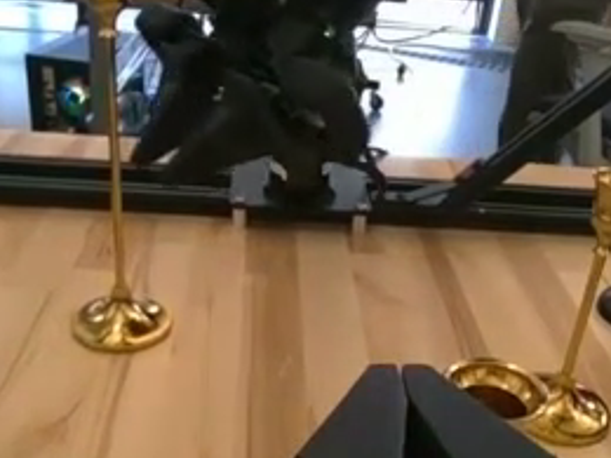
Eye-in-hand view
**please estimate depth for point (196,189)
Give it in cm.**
Around 74.6 cm.

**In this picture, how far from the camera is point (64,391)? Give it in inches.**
Maybe 19.0 in.

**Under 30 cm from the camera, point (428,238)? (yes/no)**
no

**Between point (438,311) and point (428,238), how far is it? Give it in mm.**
It comes to 135 mm.

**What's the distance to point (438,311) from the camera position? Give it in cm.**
I'd say 60.3 cm.

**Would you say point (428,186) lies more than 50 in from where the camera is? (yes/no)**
no

